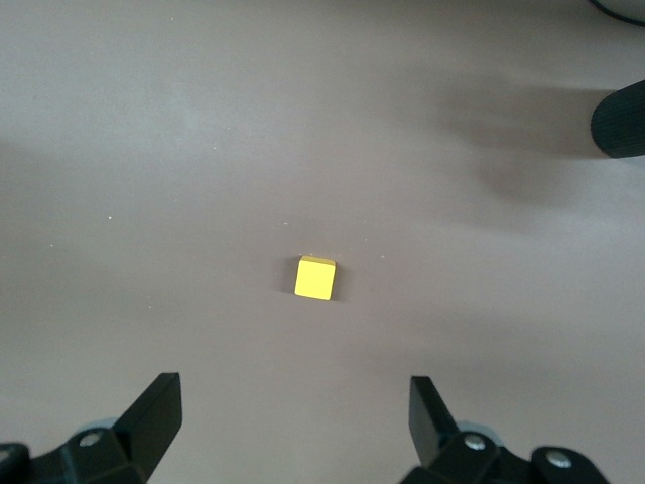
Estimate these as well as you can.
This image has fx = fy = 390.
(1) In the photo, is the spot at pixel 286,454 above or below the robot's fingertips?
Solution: In the photo, the spot at pixel 286,454 is below the robot's fingertips.
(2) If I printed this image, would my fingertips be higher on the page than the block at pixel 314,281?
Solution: No.
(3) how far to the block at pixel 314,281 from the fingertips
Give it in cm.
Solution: 37.2 centimetres in a straight line.
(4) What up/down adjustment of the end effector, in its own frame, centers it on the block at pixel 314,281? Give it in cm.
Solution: Shift 3.6 centimetres down.
